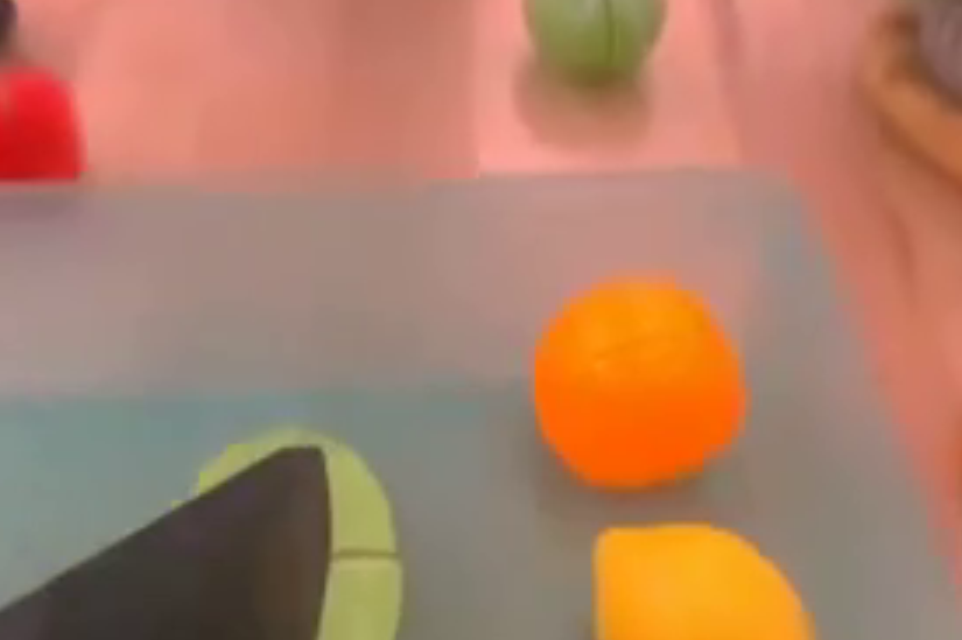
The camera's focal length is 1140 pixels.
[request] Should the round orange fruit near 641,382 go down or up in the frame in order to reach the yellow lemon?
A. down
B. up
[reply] A
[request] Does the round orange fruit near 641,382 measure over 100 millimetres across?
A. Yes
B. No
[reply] B
